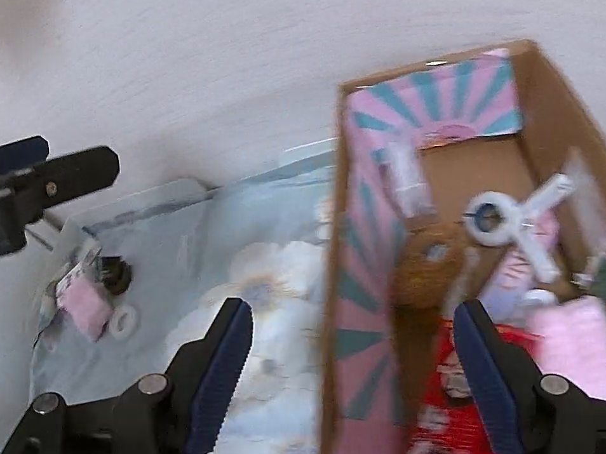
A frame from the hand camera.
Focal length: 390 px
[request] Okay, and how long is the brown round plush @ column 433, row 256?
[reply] ~6.2 centimetres
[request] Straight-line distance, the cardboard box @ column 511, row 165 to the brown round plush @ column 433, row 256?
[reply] ~12.5 centimetres
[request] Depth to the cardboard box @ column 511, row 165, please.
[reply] ~31.8 centimetres
